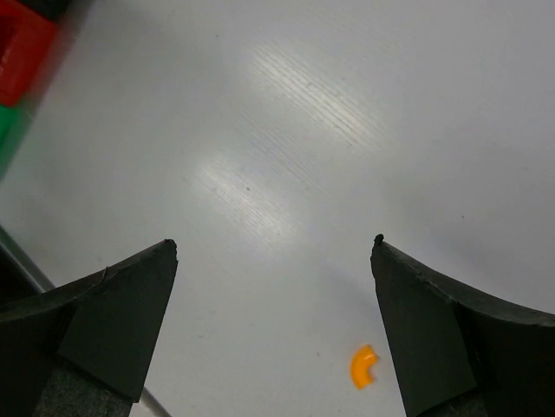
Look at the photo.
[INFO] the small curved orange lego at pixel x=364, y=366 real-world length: 46 mm
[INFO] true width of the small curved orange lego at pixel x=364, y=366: 22 mm
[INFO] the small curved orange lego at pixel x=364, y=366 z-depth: 329 mm
